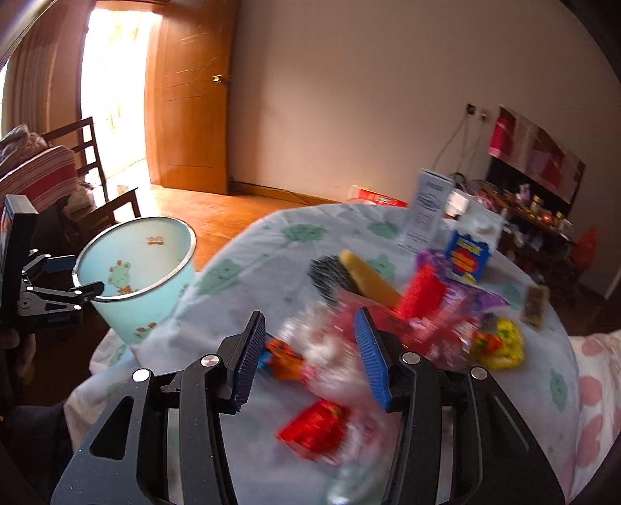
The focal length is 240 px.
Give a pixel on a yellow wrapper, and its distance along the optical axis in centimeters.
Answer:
(500, 342), 18.5 centimeters

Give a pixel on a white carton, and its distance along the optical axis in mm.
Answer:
[427,206], 323 mm

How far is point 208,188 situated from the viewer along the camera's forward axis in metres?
1.877

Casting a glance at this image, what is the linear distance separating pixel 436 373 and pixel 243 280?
0.232 metres

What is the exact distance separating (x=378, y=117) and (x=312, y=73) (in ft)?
1.797

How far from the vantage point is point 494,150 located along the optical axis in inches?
41.29

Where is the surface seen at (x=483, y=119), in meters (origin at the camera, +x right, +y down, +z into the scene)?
(1.198, -0.921, 1.094)

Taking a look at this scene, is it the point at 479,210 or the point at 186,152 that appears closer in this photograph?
the point at 479,210

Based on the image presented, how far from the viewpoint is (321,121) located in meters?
1.484

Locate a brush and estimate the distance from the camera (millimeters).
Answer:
(349, 276), 256 millimeters

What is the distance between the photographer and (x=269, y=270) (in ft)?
0.935

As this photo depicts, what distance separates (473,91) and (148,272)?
1935 mm

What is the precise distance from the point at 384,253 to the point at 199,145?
1.868 m

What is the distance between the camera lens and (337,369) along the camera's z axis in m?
0.132

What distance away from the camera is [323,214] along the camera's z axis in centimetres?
41.0

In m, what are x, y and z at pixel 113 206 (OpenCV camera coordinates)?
(-0.873, -0.219, 0.798)

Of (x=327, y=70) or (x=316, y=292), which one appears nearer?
(x=316, y=292)

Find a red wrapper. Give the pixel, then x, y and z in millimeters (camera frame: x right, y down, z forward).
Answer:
(314, 427), at (5, 114, 128)

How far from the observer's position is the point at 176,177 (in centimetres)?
189.3

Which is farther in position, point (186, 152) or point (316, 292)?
point (186, 152)

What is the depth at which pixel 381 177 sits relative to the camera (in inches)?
63.10

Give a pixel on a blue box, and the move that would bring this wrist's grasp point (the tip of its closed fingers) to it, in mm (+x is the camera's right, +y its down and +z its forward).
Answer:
(467, 256), offset (247, -34, 182)
